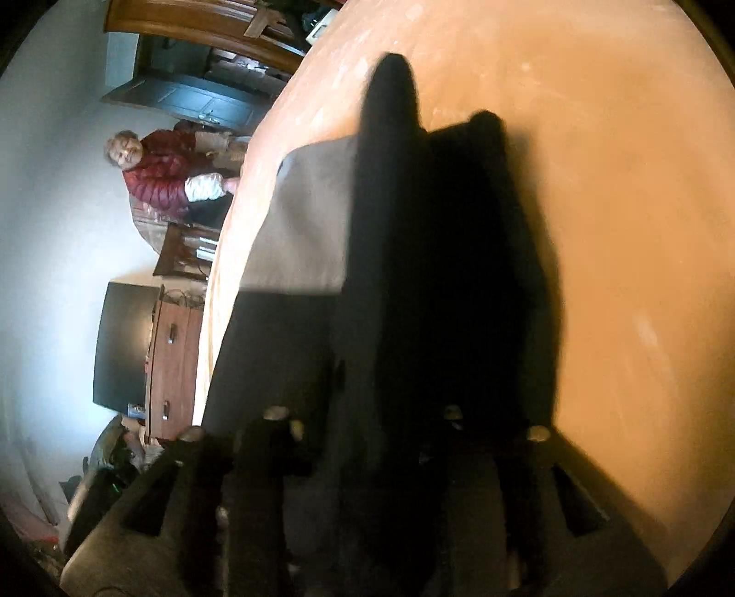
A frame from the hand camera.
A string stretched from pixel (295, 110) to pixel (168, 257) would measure 1.74m.
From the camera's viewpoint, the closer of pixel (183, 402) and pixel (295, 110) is pixel (295, 110).
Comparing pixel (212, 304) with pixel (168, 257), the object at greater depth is pixel (168, 257).
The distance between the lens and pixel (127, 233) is 1.52m.
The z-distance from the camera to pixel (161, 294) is 1.44m.
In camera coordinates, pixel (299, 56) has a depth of 1.36m.
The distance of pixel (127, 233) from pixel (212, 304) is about 1.78m.
